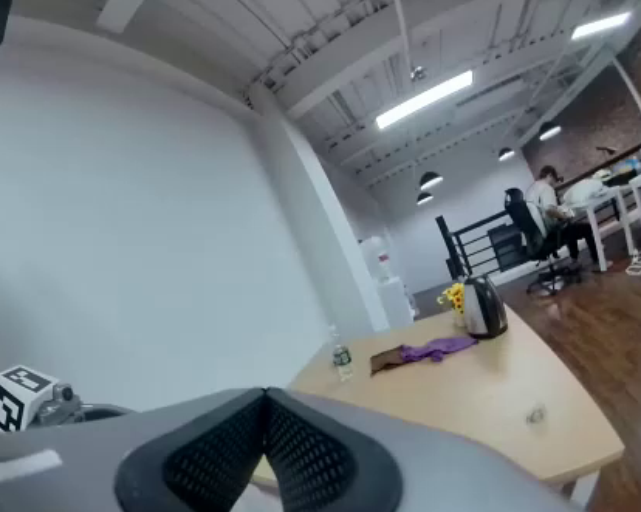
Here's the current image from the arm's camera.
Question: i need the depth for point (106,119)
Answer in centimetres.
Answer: 66.0

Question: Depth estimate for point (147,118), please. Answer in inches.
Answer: 34.5

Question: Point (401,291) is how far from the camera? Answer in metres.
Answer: 2.238

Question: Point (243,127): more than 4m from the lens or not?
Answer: no

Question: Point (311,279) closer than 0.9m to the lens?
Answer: no

